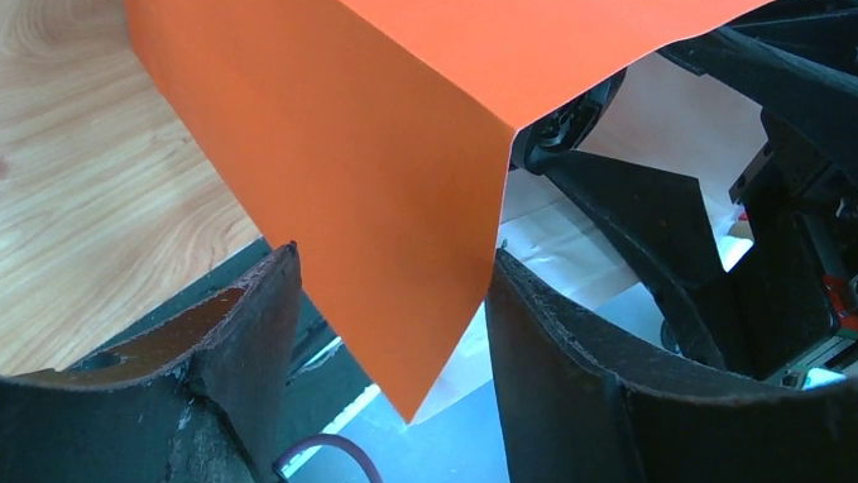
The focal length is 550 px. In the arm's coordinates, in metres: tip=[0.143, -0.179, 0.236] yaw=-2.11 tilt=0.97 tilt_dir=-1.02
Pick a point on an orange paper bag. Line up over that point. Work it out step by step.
Orange paper bag: at (373, 20)
Spot straight below the gripper: (391, 253)
Offset right in the picture ≈ -0.013 m
Offset up in the picture ≈ 0.059 m
Picture right, in the arm's axes = (cos(yaw), sin(yaw)) = (cos(-2.11), sin(-2.11)) = (-0.513, -0.858)
Picture up, in the arm's axes = (-sin(yaw), cos(yaw)) = (0.858, -0.513)
Move = offset right · picture right + offset up · picture up = -0.013 · (-0.513, -0.858) + 0.059 · (0.858, -0.513) = (0.057, -0.019) m
Goal = tip + move = (0.143, -0.179) + (0.057, -0.019) = (0.200, -0.198) m
Length of the move = √(0.057² + (-0.019)²) = 0.060 m
Lined up before the move (within 0.02 m)? 0.060 ≥ 0.02, so no
